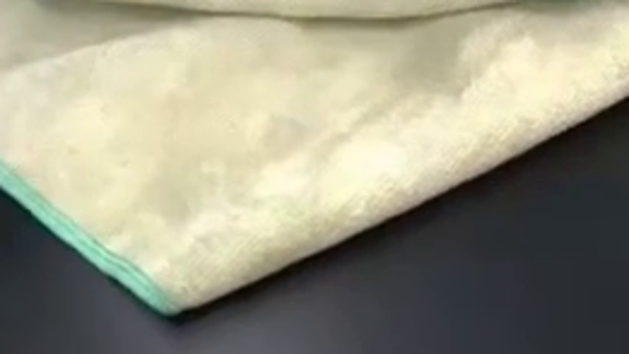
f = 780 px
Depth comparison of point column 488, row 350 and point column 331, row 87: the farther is point column 331, row 87.
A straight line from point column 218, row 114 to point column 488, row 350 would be 13 centimetres long.
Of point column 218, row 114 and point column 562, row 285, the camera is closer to point column 562, row 285.
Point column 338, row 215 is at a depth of 26 centimetres.
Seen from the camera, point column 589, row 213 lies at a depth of 26 centimetres.
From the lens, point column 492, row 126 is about 27 centimetres away.
